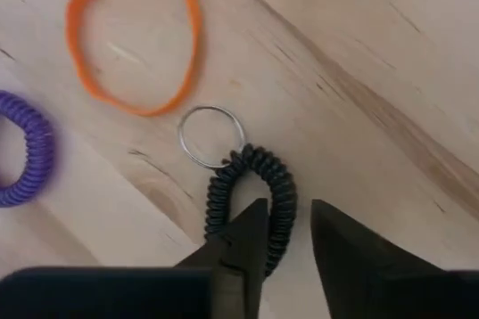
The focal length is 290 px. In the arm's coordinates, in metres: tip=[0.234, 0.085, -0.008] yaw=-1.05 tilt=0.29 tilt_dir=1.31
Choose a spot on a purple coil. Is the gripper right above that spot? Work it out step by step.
Purple coil: pixel (4, 104)
Spot straight below the gripper: (294, 209)
Gap right in the picture ≈ -0.128 m
Gap up in the picture ≈ 0.040 m
Picture right, in the arm's axes = (cos(yaw), sin(yaw)) = (cos(-1.05), sin(-1.05)) = (0.498, -0.867)
Picture up, in the arm's axes = (-sin(yaw), cos(yaw)) = (0.867, 0.498)
Move = gap right × picture right + gap up × picture up = -0.128 × (0.498, -0.867) + 0.040 × (0.867, 0.498) = (-0.029, 0.131) m
Goal = tip + move = (0.234, 0.085) + (-0.029, 0.131) = (0.205, 0.216) m
Length of the move = √((-0.029)² + 0.131²) = 0.134 m
Lined up (within 0.02 m)? 0.134 ≥ 0.02, so no
